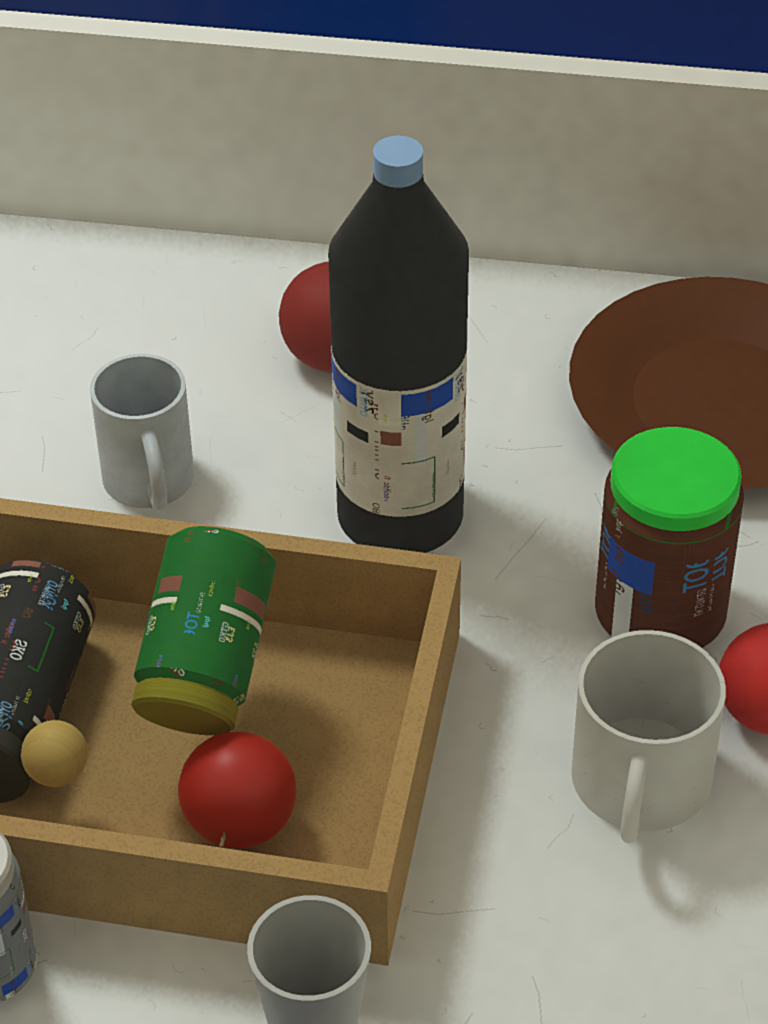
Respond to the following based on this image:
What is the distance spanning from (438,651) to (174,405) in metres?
0.273

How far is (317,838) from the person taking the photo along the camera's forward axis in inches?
56.28

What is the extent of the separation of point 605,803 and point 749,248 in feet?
1.721

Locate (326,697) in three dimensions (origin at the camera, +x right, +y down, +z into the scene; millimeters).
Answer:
(-37, 119, 1506)

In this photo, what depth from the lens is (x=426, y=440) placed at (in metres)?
1.520

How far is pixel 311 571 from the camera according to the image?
1508 mm

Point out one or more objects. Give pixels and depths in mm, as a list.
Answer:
- mug (651, 706): 1481 mm
- ball (54, 753): 1386 mm

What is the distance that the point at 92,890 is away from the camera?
4.495 ft

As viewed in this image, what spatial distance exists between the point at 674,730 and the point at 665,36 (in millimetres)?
1771

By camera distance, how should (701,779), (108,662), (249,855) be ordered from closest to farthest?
1. (249,855)
2. (701,779)
3. (108,662)

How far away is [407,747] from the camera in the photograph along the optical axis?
138.7 centimetres

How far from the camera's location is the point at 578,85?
1.683 metres

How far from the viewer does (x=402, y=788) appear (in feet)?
4.481

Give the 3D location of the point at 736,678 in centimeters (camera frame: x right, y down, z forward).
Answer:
(21.9, 10.3, 145.2)

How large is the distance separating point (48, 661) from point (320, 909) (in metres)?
0.263

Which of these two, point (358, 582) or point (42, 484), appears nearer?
point (358, 582)

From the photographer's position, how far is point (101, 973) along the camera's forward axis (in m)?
1.368

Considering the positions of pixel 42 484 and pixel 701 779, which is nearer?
pixel 701 779
